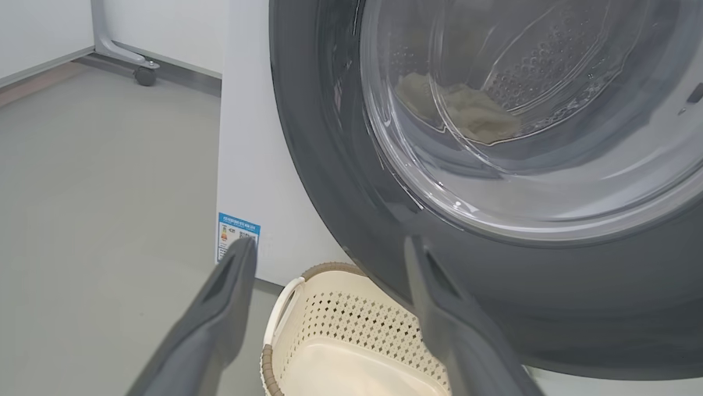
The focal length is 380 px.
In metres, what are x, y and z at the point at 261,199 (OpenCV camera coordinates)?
(-0.107, 0.003, 0.458)

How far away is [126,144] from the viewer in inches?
28.96

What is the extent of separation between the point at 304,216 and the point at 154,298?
0.800 feet

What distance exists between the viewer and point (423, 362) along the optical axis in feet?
1.644

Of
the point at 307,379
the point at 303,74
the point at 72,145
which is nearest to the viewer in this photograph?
the point at 303,74

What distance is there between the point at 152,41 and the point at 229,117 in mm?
628

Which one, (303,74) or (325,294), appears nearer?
(303,74)

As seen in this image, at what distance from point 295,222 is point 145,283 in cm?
24.1

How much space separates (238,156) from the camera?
42.1 centimetres

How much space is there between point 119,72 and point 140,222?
1.808 ft

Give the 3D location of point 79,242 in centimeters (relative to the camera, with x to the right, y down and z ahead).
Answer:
(-40.0, 6.7, 53.8)

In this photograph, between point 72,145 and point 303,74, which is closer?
point 303,74

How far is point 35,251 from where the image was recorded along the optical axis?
504 mm

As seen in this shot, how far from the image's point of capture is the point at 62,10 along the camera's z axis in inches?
29.17

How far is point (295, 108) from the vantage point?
1.123 ft

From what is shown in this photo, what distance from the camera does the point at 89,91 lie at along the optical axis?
0.847 metres

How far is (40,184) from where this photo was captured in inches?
23.44

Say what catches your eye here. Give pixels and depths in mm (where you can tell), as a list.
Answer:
- glass (470, 113)
- basket (324, 305): 507 mm
